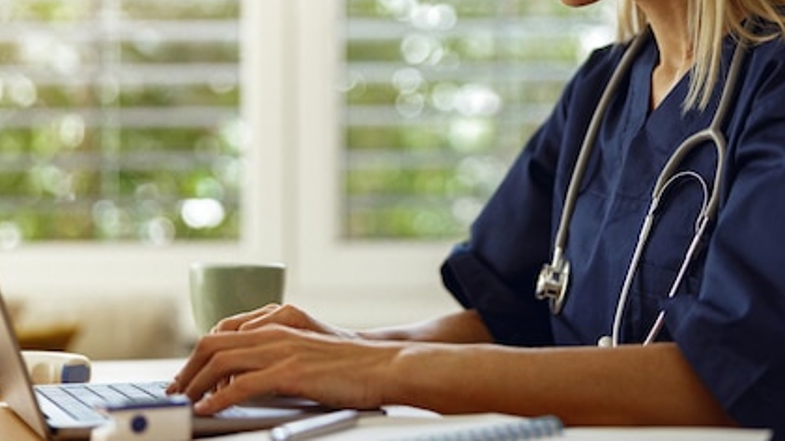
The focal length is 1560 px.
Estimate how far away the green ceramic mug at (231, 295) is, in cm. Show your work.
Opposite edges: (189, 299), (284, 299)
Actual span: about 8.6 cm
Span in the image = 284 - 189 = 95 px
Depth = focal length * actual span / span in the image = 1560 * 8.6 / 95 = 141.2 cm
